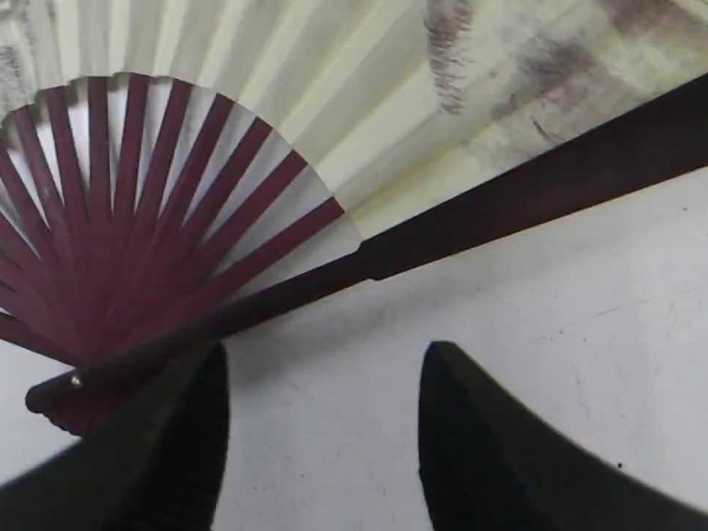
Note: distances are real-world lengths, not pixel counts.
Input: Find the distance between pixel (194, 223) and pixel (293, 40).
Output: 3 inches
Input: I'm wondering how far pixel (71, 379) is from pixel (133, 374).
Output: 1 inch
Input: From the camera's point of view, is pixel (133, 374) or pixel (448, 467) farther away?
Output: pixel (133, 374)
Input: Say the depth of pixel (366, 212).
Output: 9 inches
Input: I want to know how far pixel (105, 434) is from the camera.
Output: 3 inches
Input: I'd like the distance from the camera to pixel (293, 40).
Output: 9 inches
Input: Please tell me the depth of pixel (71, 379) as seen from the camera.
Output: 9 inches
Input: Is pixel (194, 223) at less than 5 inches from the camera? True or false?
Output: false
